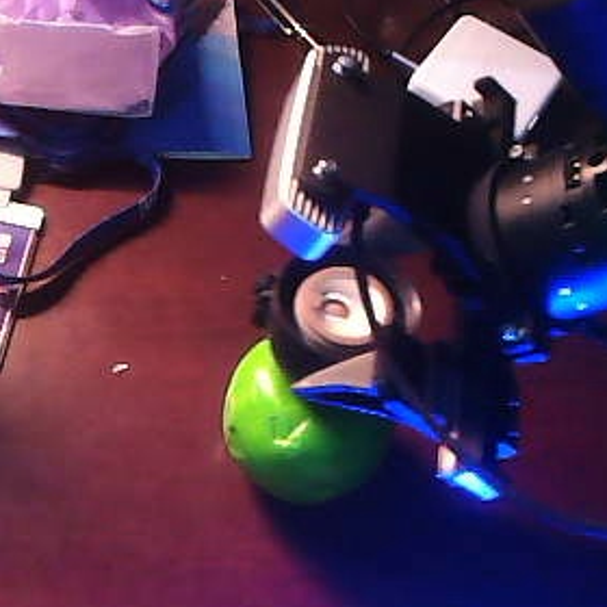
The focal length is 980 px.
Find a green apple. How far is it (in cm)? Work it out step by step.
Location: (302, 451)
Edges: (228, 390), (364, 480)
Size in pixels = sqrt((364 - 228)^2 + (480 - 390)^2) = 163 px
Physical size ≈ 7.4 cm
Distance = focal length * physical size / size in pixels = 980 * 7.4 / 163 = 44.5 cm
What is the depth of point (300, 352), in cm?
40.0
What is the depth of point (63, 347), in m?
0.524
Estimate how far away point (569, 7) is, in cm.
26.1
